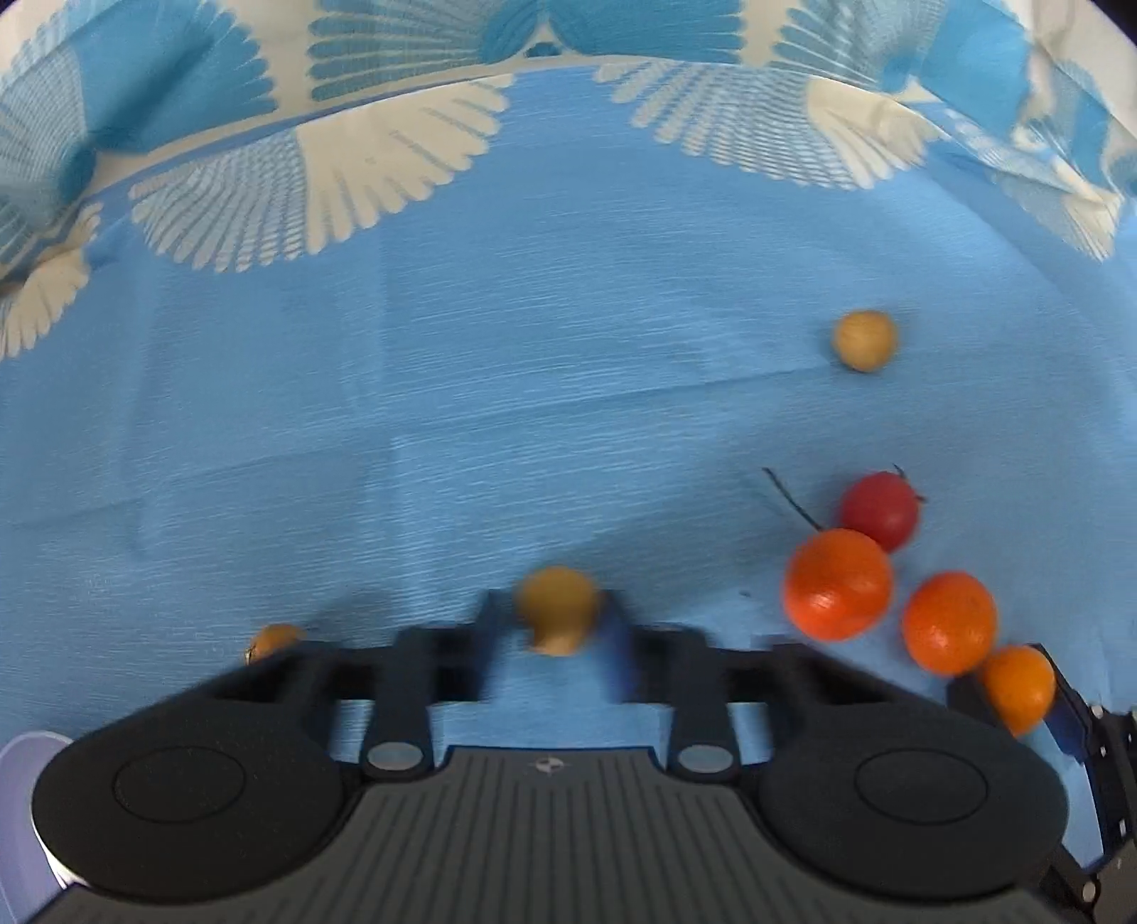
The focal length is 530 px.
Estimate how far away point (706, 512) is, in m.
0.17
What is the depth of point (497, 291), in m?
0.20
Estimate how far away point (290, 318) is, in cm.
20.2
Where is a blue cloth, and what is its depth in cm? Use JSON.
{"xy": [497, 399], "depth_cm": 18.7}
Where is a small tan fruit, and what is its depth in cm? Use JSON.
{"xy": [556, 603], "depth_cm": 13.7}
